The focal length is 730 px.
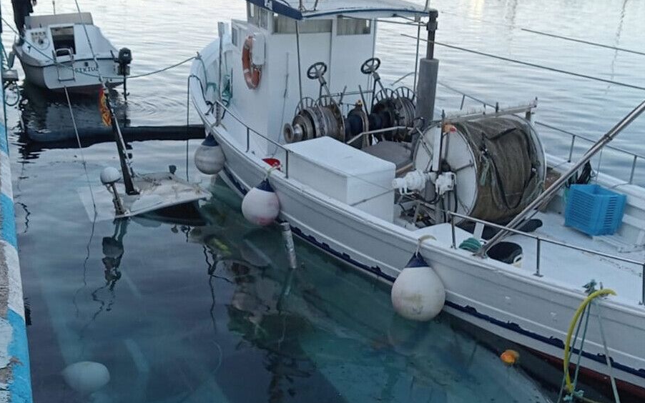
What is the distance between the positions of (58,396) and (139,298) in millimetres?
2102

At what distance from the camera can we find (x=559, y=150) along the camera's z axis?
54.1 ft

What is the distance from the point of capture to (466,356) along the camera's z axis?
7990mm

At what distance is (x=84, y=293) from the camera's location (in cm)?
872

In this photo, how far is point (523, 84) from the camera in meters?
23.3

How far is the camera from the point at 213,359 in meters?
7.59

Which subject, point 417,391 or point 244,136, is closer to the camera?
point 417,391

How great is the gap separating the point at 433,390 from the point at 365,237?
227 centimetres

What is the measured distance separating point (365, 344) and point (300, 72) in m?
4.59

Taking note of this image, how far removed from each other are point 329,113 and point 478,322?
378 cm

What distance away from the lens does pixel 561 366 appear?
770 cm

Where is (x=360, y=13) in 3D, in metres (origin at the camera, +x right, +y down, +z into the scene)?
(0.53, -2.60, 10.09)

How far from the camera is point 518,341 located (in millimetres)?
7971

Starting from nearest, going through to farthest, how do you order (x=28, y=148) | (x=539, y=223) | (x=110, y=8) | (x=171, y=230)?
(x=539, y=223)
(x=171, y=230)
(x=28, y=148)
(x=110, y=8)

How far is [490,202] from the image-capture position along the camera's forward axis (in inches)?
342

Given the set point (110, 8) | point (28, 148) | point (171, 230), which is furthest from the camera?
point (110, 8)

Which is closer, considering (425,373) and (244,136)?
(425,373)

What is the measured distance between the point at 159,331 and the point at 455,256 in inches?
132

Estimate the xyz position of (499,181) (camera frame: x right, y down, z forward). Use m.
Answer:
(2.09, -0.24, 8.68)

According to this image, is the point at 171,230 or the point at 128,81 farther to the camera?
the point at 128,81

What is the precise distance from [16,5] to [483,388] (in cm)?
1626

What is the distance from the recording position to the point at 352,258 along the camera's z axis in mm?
9419

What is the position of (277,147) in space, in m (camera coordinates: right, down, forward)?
(-0.69, -0.82, 11.03)
